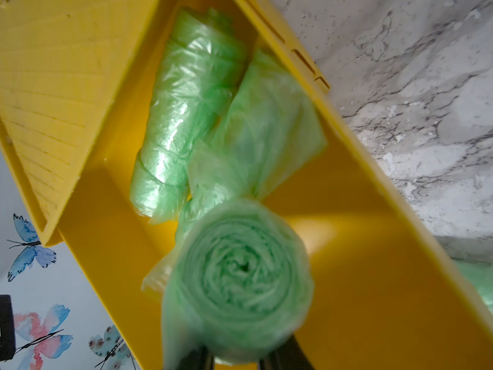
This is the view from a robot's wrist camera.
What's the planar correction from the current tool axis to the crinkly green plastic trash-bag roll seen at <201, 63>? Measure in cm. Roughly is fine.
1 to the left; 9 up
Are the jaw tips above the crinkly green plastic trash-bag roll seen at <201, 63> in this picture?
no
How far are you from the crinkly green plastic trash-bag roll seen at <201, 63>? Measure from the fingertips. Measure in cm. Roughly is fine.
10
